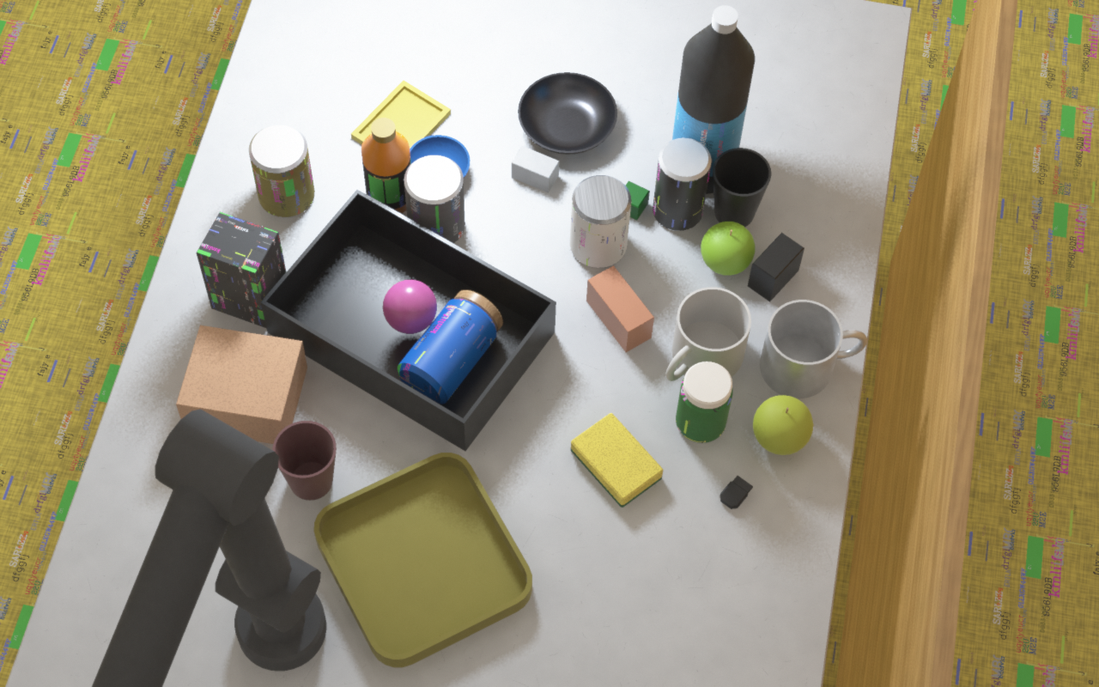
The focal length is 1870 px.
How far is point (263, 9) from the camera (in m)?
2.602
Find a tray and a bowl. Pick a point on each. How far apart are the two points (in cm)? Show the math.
Tray: at (422, 559), depth ≈ 219.7 cm
Bowl: at (567, 112), depth ≈ 251.8 cm
Gap across the image ≈ 59.0 cm
Depth gap = 251.8 - 219.7 = 32.1 cm
Distance = sqrt(gap across the image^2 + depth gap^2) = sqrt(59.0^2 + 32.1^2) = 67.2 cm
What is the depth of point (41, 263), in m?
3.163
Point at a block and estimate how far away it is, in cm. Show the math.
Position in the image: (775, 267)
Edge pixels: (754, 290), (797, 243)
Size in the image = sqrt((797 - 754)^2 + (290 - 243)^2) = 64 px
Actual size ≈ 8.1 cm
Depth = focal length * actual size / size in the image = 1870 * 8.1 / 64 = 236.7 cm
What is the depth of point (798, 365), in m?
2.243
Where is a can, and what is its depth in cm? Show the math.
Position in the image: (436, 196)
Edge pixels: (433, 155), (436, 232)
Size in the image = sqrt((436 - 433)^2 + (232 - 155)^2) = 77 px
Actual size ≈ 9.7 cm
Depth = focal length * actual size / size in the image = 1870 * 9.7 / 77 = 235.6 cm
